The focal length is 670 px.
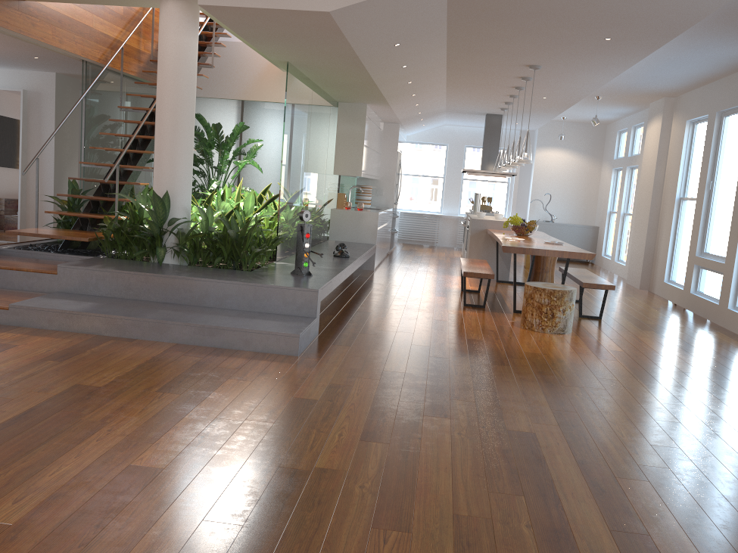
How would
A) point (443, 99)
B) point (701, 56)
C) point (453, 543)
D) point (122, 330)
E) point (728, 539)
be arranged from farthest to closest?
point (443, 99)
point (701, 56)
point (122, 330)
point (728, 539)
point (453, 543)

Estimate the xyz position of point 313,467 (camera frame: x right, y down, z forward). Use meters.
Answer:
(-0.23, 0.80, 2.81)

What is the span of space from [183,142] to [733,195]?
5747mm

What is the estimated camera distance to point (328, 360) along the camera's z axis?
177 inches

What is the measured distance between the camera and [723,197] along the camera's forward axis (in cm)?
753

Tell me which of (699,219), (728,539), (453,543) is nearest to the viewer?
(453,543)

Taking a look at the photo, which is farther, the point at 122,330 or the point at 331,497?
the point at 122,330

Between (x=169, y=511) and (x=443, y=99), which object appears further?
(x=443, y=99)

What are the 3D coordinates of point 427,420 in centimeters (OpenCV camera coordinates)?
(30, 75, 348)

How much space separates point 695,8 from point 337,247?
4084 millimetres

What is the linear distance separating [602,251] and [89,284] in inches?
387

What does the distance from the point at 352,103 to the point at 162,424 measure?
266 inches

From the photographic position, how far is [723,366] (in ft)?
17.2

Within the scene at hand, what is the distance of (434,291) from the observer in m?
7.90

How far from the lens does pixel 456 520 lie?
8.05ft

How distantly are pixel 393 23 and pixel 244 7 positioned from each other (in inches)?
46.3

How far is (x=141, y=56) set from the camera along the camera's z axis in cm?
833

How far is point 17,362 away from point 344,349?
2.07m

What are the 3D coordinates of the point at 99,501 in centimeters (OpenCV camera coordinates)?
(-96, 80, 239)

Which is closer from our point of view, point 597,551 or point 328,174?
point 597,551

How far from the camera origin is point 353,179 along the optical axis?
11.5m

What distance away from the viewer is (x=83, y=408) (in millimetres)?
3262

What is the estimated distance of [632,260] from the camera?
33.2 ft
